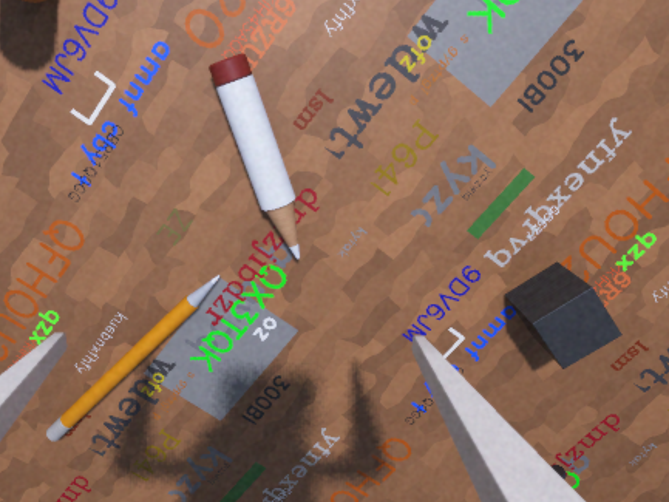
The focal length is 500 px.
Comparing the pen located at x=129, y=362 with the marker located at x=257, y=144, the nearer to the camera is the marker.
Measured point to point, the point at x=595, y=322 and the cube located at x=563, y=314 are 1.7 cm apart.
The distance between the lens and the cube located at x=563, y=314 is 26.8 cm.
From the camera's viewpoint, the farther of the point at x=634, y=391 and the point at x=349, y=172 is the point at x=634, y=391.
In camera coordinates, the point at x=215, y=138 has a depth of 24.9 cm.
